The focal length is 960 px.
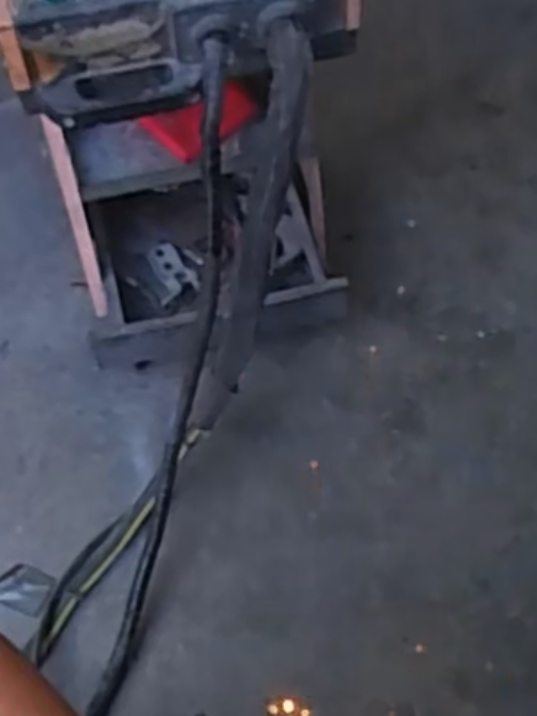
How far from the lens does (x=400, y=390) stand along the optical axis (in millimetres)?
1511

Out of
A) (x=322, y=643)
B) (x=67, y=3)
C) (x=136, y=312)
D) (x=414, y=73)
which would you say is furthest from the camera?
(x=414, y=73)

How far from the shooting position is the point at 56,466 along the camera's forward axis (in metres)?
1.47

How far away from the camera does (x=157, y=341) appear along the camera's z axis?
4.575ft

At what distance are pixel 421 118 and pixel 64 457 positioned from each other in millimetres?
892

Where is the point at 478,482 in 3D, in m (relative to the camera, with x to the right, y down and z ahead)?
(0.315, 0.187, 1.428)

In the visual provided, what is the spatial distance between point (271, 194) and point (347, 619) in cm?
60.8

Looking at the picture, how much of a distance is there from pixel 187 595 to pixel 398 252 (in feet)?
2.20

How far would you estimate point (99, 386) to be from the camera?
1.55 meters

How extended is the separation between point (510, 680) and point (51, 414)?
31.26 inches

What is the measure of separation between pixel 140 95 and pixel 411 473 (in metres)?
0.70

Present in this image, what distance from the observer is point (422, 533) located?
1.39m

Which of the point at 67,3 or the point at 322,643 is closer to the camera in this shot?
the point at 67,3

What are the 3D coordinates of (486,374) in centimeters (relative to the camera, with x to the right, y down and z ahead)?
(34.8, 2.7, 151.9)

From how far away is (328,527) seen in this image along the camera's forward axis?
1.40 meters

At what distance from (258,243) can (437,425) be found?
1.634ft

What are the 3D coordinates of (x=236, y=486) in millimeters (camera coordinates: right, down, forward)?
(-47, 192, 1430)

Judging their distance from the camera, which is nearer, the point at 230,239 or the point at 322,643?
the point at 322,643

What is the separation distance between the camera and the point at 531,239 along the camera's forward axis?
1644 mm

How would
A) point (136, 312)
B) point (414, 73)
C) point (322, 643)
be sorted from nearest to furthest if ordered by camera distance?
point (322, 643) → point (136, 312) → point (414, 73)

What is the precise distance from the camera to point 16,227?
166.3 centimetres

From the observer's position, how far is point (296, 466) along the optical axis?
1438mm

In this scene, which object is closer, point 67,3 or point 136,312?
point 67,3
